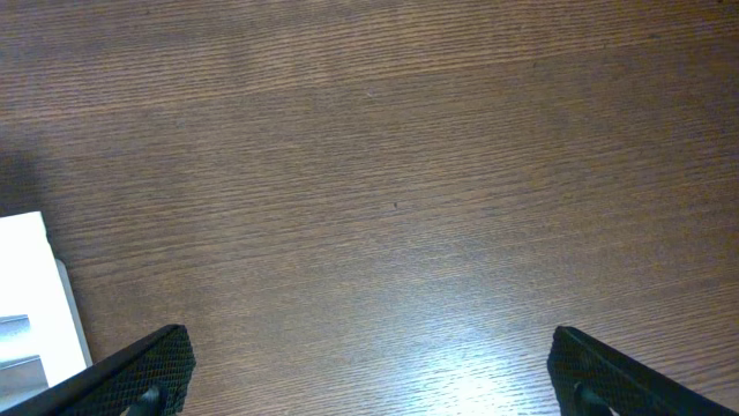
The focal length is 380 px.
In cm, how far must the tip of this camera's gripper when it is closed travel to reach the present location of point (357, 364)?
17.5

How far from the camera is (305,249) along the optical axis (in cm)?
24.6

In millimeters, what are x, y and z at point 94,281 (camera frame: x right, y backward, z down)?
(-168, -229, 46)

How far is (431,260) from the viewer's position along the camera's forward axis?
0.258 metres

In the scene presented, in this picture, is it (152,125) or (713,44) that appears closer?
(152,125)

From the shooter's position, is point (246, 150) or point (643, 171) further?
point (643, 171)

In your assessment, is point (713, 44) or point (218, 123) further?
point (713, 44)

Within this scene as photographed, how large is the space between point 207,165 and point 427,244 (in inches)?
6.02

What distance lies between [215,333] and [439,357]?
0.498 feet

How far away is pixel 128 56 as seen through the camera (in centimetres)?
22.7

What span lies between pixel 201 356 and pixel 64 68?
19.5 cm

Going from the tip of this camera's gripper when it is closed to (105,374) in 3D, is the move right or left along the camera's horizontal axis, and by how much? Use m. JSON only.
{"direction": "left", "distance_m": 0.047}

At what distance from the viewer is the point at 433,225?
0.257 metres

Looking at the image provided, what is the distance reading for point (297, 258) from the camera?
0.245 meters

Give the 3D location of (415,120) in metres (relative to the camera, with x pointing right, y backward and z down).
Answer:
(0.033, -0.252, -0.058)

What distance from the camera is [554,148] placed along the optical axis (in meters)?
0.266

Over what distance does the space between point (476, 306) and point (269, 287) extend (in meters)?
0.143

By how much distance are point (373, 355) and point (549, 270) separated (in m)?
0.139

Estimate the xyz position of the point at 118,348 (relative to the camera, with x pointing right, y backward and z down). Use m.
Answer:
(-0.156, -0.233, 0.089)

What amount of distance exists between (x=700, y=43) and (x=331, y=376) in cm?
36.3

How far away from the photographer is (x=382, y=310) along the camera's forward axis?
25.4 cm

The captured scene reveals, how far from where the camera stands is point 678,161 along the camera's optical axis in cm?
28.0

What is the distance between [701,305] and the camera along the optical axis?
0.288 m

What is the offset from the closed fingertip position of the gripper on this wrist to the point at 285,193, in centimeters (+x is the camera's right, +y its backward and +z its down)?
(-5.2, -14.8, -4.3)

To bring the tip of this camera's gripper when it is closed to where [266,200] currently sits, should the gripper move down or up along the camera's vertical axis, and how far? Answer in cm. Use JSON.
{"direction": "up", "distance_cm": 3.9}
